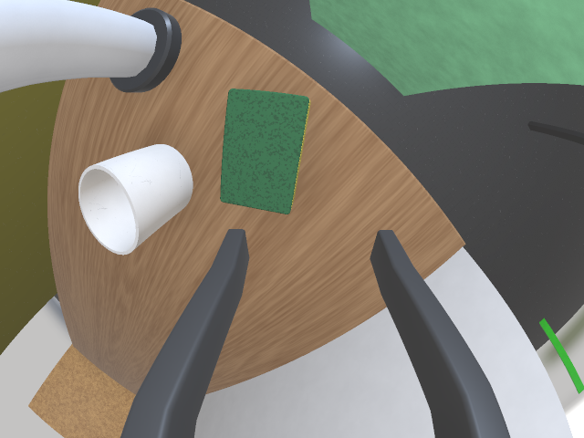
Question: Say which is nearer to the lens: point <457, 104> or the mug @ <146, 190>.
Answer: the mug @ <146, 190>

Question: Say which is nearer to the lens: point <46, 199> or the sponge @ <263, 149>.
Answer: the sponge @ <263, 149>

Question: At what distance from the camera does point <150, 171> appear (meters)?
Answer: 0.159m

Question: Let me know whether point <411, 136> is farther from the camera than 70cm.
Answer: yes

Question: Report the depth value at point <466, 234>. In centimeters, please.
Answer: 113.2cm

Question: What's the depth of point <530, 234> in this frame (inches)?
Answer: 41.4in

